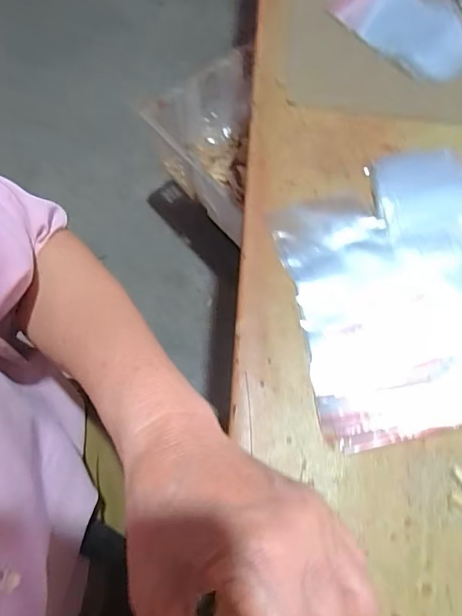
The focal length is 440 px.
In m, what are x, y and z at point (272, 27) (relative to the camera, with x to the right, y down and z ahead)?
(0.043, -0.275, 0.485)

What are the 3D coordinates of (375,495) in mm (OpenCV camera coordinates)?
(102, 134, 292)

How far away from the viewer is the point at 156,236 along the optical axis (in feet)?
4.144

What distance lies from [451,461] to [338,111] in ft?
1.069

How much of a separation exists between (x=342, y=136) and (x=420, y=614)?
0.387 metres

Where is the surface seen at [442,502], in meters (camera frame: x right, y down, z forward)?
(0.148, 0.138, 0.289)

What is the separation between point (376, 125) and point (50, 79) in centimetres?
127.7

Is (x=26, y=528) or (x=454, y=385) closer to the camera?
(x=26, y=528)

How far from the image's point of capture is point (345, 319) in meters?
0.337

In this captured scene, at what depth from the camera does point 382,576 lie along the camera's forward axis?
270 mm

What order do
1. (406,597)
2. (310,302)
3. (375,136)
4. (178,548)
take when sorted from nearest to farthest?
(178,548) < (406,597) < (310,302) < (375,136)

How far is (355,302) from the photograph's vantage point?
0.342 meters

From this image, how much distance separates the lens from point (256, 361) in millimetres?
329

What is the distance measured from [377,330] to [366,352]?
0.75 inches

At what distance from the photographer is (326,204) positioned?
1.283 feet

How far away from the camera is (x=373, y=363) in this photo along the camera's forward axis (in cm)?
31.9

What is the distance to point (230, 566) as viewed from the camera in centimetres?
14.6

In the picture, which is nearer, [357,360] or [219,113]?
[357,360]

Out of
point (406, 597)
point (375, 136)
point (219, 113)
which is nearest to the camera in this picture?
point (406, 597)

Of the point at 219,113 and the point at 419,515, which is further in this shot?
the point at 219,113

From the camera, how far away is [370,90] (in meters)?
0.444

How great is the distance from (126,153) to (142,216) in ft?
0.678

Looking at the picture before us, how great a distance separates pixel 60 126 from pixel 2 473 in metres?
1.318
